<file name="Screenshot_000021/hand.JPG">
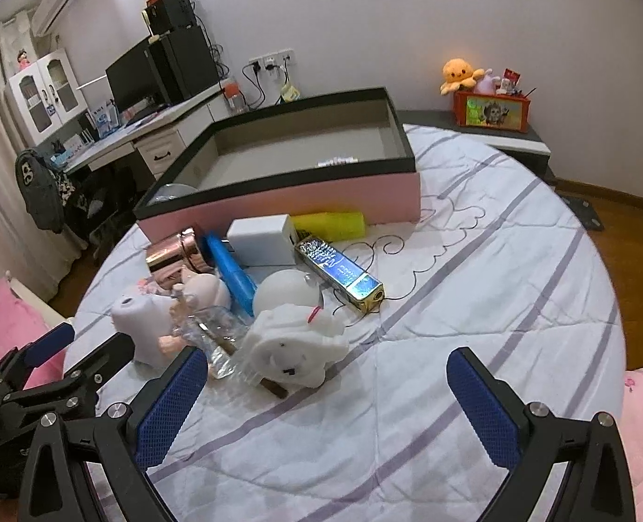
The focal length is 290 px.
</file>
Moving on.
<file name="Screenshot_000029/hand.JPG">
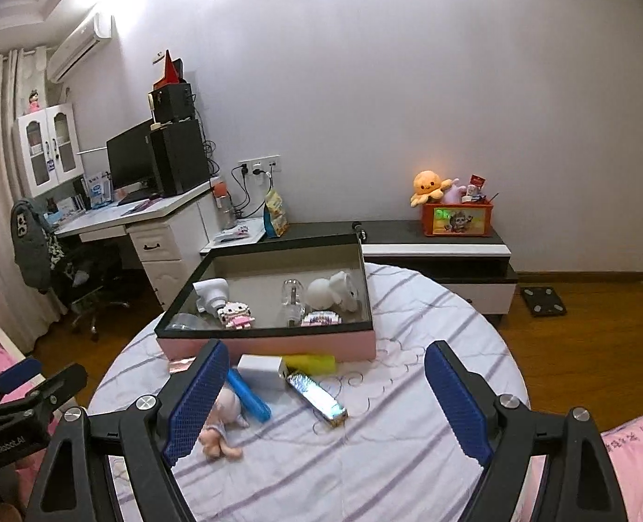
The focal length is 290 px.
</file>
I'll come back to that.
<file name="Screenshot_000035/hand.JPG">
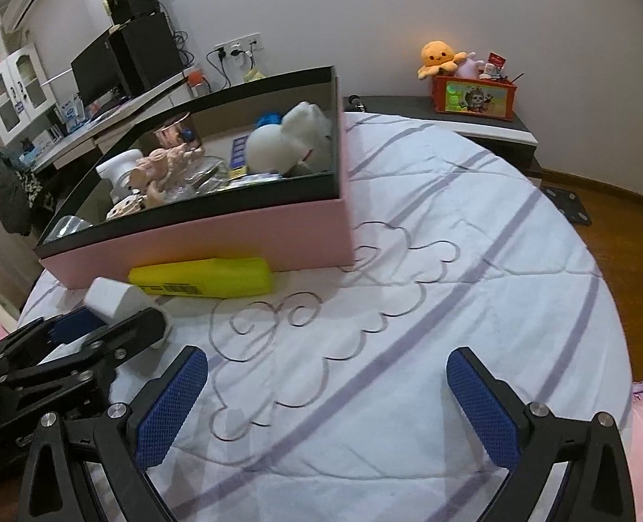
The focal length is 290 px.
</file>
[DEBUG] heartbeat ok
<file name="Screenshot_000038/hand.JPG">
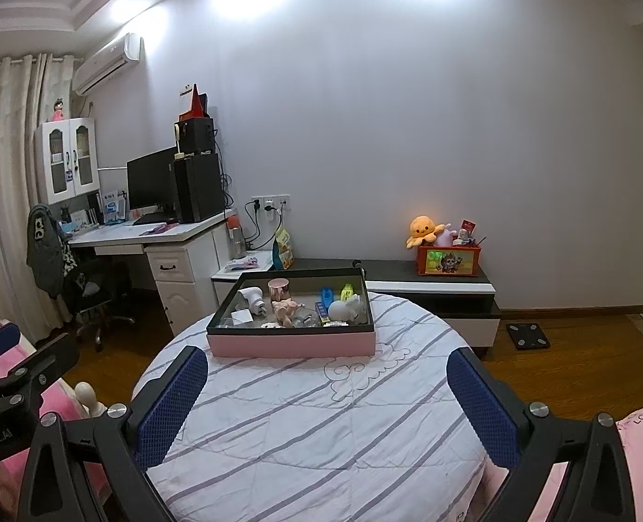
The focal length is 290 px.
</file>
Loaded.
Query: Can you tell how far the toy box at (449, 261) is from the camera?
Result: Close to 1349 millimetres.
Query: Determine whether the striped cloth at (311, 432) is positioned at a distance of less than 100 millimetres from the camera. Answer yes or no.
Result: no
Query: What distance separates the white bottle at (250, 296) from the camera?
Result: That's 568 millimetres.
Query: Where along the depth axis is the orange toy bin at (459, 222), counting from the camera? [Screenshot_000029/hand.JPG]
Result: 1190 millimetres, roughly.
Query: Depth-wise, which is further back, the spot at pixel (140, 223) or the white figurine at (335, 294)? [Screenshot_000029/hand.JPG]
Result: The spot at pixel (140, 223).
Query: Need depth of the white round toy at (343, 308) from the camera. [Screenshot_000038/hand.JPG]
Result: I'd say 511 millimetres.
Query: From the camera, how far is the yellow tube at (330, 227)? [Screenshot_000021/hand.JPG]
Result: 225 millimetres, roughly.
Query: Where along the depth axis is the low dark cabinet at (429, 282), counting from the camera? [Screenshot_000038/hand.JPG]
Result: Roughly 1324 millimetres from the viewpoint.
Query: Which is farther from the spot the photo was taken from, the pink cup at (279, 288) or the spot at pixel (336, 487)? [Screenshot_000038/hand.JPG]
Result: The pink cup at (279, 288) is farther.
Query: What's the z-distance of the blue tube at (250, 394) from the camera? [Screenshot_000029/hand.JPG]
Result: Depth: 272 millimetres.
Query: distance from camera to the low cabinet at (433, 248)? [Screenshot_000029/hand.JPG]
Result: Roughly 1157 millimetres.
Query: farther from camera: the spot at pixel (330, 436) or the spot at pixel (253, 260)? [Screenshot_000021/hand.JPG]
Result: I think the spot at pixel (253, 260).
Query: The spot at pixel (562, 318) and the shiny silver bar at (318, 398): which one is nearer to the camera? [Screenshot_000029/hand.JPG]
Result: The shiny silver bar at (318, 398) is closer to the camera.
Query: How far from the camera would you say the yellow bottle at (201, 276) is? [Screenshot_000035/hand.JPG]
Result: I'd estimate 148 millimetres.
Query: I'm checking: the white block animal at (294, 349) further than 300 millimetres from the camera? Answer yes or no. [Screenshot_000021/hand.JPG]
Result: no
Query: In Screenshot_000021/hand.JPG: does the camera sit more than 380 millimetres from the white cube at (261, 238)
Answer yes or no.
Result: no
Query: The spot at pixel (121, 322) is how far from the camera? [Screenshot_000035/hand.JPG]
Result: Maybe 115 millimetres.
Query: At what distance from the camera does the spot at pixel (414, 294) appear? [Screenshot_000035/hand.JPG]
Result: The depth is 137 millimetres.
